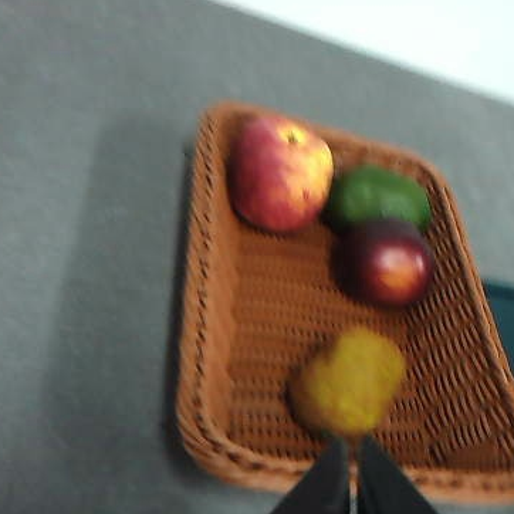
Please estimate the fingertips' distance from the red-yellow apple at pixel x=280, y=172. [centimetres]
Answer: About 31.6 cm.
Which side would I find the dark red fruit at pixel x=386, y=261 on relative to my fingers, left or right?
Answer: Right.
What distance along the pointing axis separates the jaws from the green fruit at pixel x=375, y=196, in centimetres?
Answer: About 34.7 cm.
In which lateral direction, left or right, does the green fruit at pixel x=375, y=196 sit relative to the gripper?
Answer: Right.
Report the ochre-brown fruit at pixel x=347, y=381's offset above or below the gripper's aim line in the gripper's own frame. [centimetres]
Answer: Down by 8.8 cm.
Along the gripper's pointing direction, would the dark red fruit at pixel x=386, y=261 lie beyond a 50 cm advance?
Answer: No.
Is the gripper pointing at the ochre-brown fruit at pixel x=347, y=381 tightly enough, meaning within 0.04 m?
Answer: No.
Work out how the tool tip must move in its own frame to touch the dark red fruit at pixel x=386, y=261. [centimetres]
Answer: Right by 2.0 cm, down by 5.0 cm, forward by 29.4 cm.
